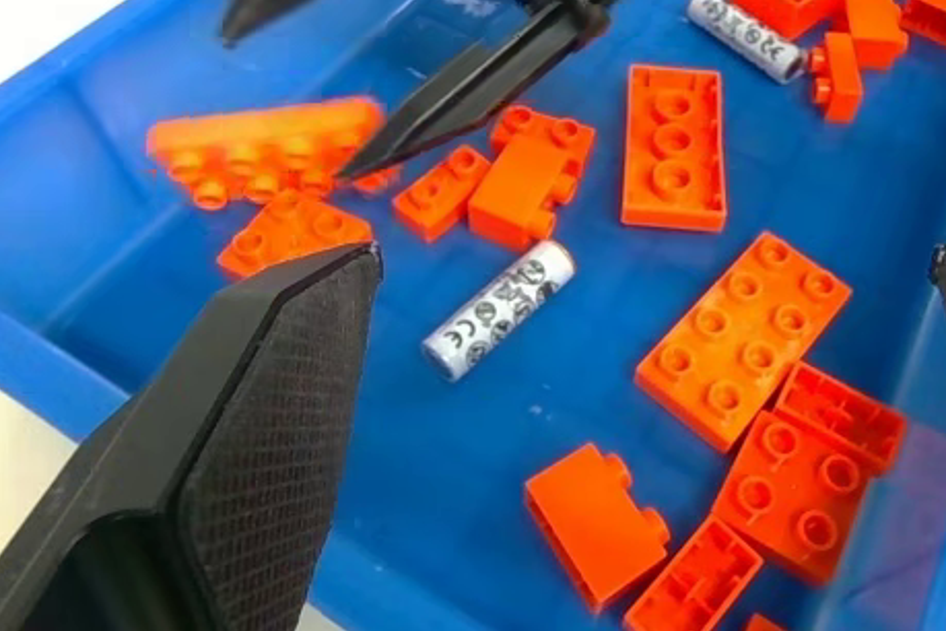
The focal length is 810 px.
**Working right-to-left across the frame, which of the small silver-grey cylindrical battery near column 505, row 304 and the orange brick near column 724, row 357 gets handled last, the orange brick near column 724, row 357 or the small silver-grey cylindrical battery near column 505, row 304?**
the small silver-grey cylindrical battery

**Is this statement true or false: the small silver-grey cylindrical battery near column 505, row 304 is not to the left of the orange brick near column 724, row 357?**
false

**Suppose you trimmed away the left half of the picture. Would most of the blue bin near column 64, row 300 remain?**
no

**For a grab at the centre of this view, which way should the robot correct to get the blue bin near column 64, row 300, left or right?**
left

